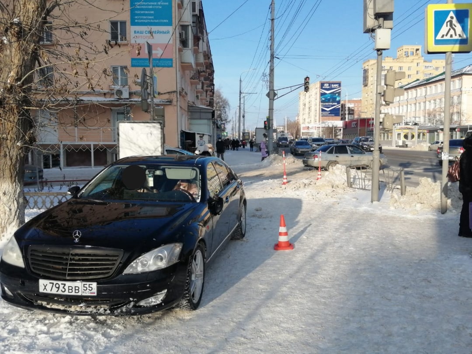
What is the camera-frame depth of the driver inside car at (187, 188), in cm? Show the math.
Opposite edges: (174, 186), (199, 197)
True span parallel to the image plane ≈ 33.4 cm
Span in the image = sqrt((199 - 174)^2 + (197 - 186)^2) = 27 px
Focal length ≈ 410 px
Distance from the camera = focal length * true span / span in the image = 410 * 33.4 / 27 = 507.2 cm
